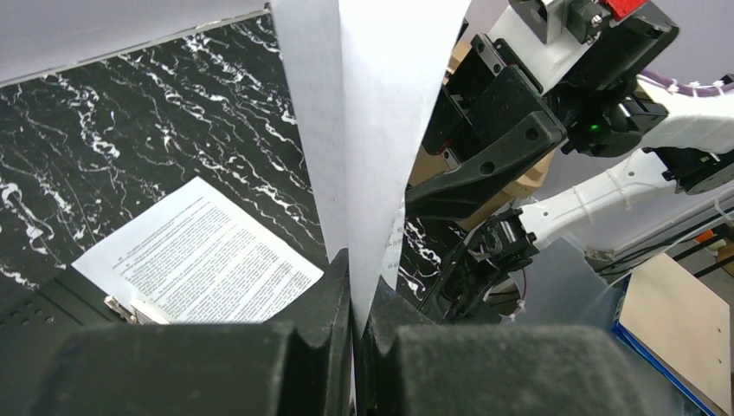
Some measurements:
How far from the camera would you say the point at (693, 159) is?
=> Estimated at 46.0 cm.
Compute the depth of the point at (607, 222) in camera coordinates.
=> I'd estimate 79.5 cm.
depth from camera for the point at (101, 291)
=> About 45.7 cm.
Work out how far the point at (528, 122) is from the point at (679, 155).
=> I'd say 39.4 cm.
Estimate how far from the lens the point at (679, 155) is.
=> Approximately 47.0 cm.
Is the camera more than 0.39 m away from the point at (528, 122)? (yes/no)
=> No
